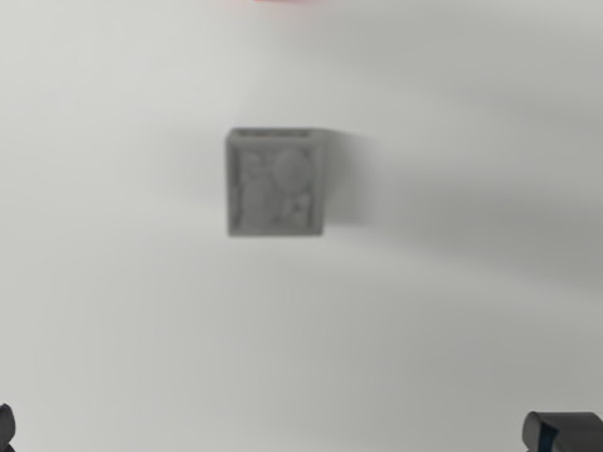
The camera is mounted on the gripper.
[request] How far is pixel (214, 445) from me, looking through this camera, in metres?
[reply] About 0.437 m from the camera.
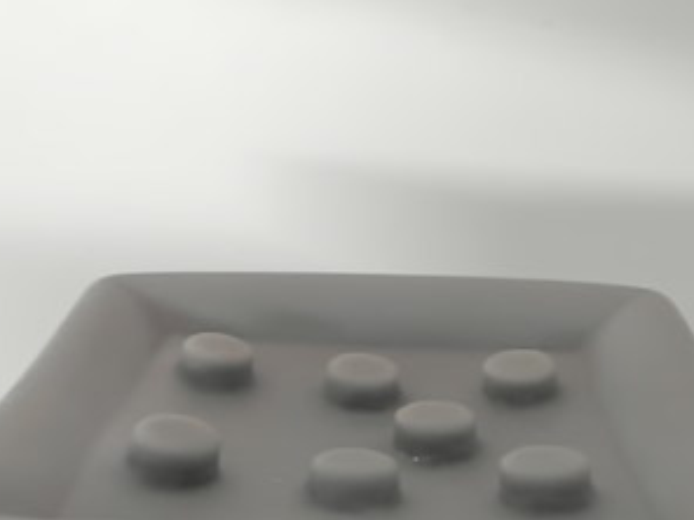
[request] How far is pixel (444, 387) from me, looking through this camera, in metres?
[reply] About 0.095 m from the camera.
